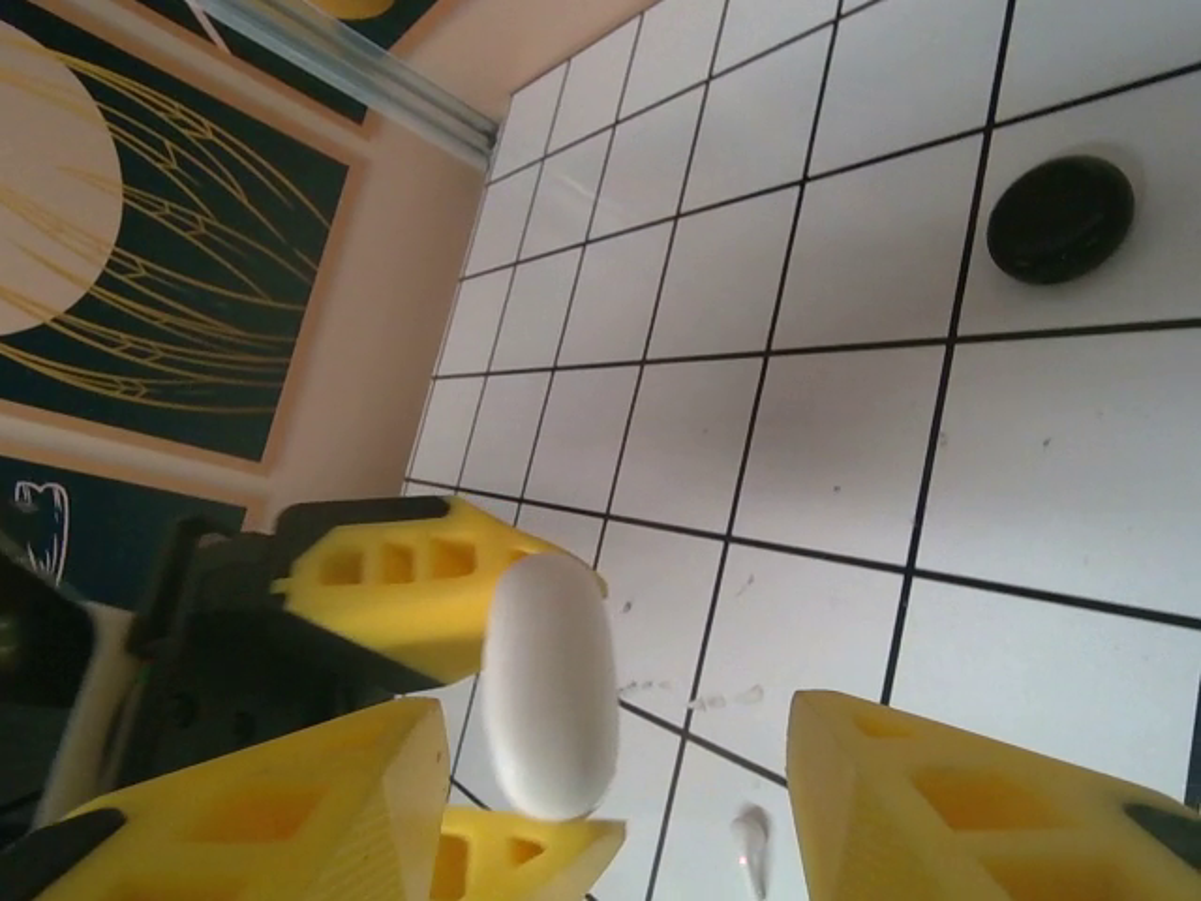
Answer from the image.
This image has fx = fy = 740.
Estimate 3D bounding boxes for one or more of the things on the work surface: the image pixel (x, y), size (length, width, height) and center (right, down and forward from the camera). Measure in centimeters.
- black round object: [1064, 218], [4.7, 4.2, 1.9], [17.7, -8.5, 28.2] cm

